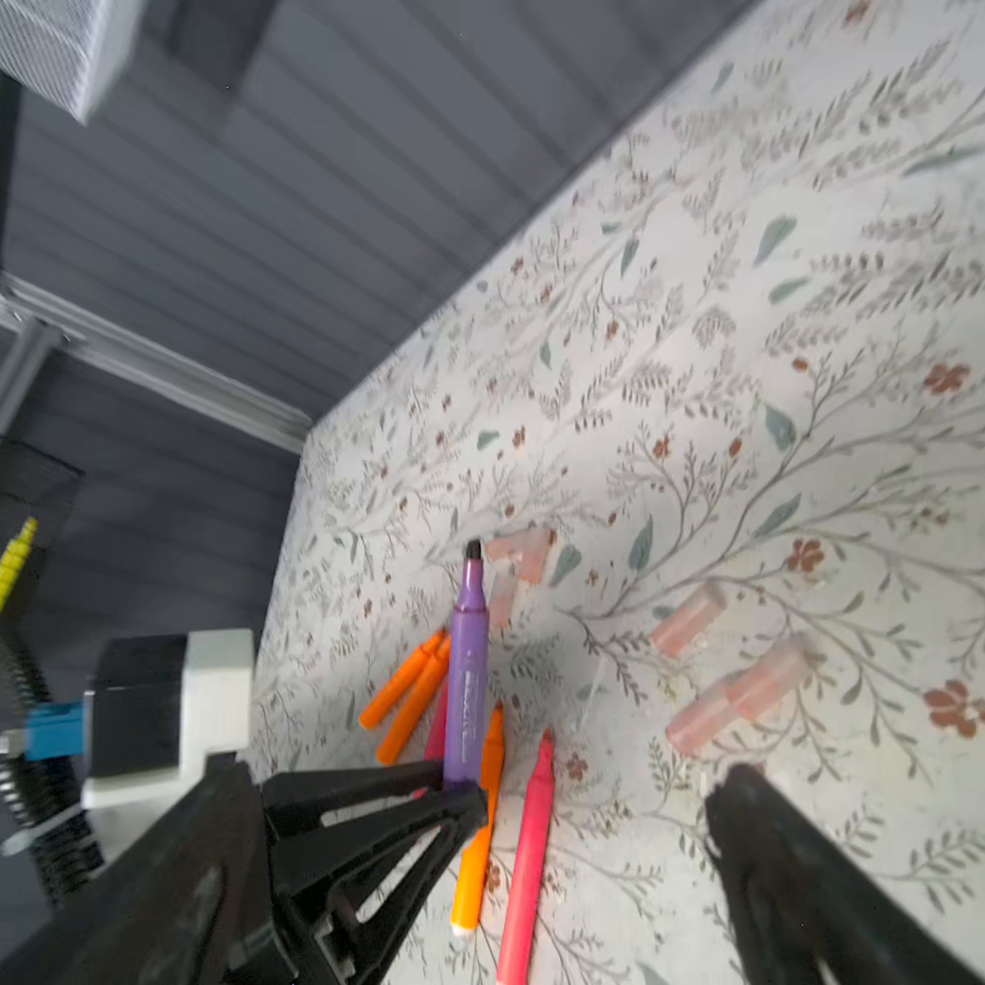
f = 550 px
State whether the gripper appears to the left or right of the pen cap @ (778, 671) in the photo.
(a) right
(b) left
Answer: (b) left
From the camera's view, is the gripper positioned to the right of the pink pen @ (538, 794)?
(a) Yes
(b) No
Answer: (b) No
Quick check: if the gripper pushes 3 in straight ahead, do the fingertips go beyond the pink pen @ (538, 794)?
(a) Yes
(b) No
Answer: (b) No
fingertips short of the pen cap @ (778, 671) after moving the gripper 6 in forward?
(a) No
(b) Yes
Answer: (a) No
